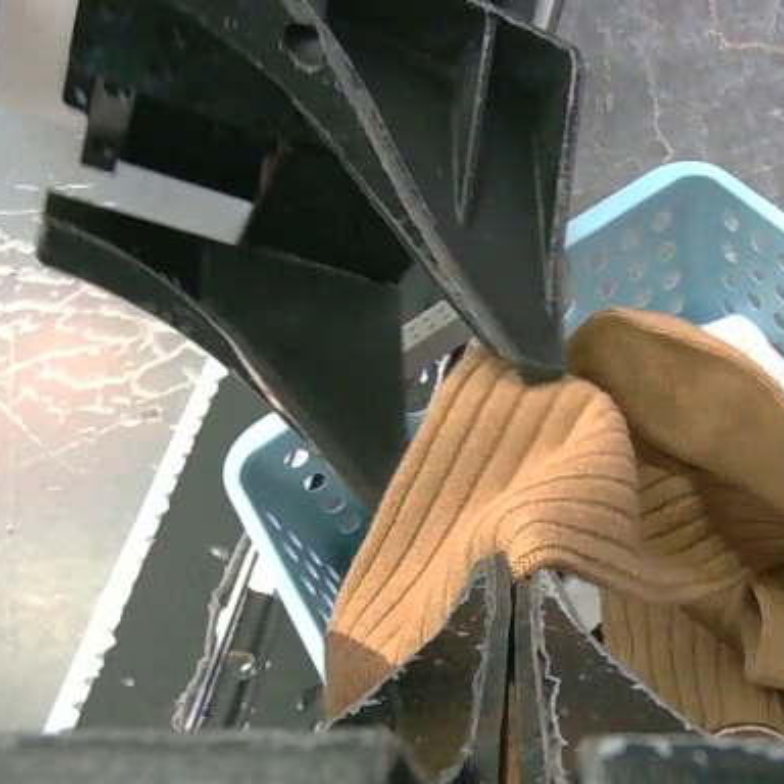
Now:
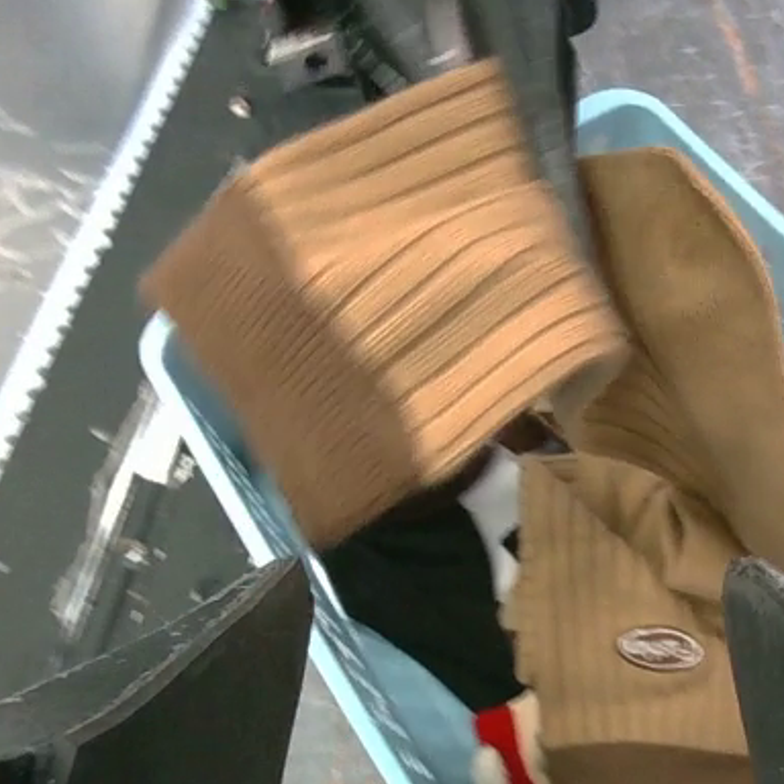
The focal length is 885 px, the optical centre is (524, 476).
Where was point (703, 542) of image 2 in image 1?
[783, 627]
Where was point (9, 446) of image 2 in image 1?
[140, 567]
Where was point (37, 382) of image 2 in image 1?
[165, 506]
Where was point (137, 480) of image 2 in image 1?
[250, 594]
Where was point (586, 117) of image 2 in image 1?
[647, 197]
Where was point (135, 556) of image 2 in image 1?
[248, 667]
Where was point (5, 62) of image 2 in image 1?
hidden
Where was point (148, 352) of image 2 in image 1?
[229, 471]
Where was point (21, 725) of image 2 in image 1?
on the gripper
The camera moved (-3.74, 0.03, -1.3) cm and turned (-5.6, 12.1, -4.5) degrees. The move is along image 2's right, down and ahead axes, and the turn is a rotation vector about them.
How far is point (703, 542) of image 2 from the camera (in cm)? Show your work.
Match in image 1: (783, 627)
Lens distortion: small
With the camera's turn undone = (783, 627) rotated by (5.6, -12.1, 4.5) degrees = (579, 547)
Parallax in x = 579 - 703 = -124 px
Pixels from centre = 579 - 524 = 55 px
Depth = (focal length * move right - pixels from centre * move ahead) / parallax = (885 * (-3.74) - 55 * (-1.3)) / (-124) = (-3309.9 - (-71.5)) / (-124) = -3238.4 / (-124) = 26.1 cm
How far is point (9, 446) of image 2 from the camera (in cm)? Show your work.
Match in image 1: (140, 567)
Lens distortion: small
With the camera's turn undone = (140, 567) rotated by (5.6, -12.1, 4.5) degrees = (-110, 444)
Parallax in x = -110 - 9 = -119 px
Pixels from centre = -110 - 524 = -634 px
Depth = (focal length * move right - pixels from centre * move ahead) / parallax = (885 * (-3.74) - (-634) * (-1.3)) / (-119) = (-3309.9 - 824.2) / (-119) = -4134.1 / (-119) = 34.7 cm
